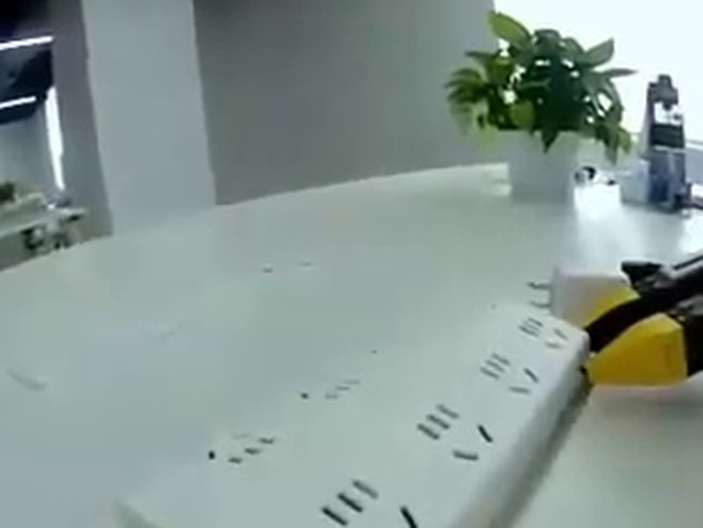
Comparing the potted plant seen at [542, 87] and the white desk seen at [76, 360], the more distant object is the potted plant.
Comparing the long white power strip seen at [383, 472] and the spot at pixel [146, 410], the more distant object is the spot at pixel [146, 410].
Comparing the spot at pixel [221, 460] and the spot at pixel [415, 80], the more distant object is the spot at pixel [415, 80].
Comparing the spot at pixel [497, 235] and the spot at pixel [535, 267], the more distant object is the spot at pixel [497, 235].
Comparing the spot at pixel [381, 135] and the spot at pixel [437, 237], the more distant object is the spot at pixel [381, 135].
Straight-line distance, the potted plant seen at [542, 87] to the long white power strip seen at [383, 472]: 0.828 metres.
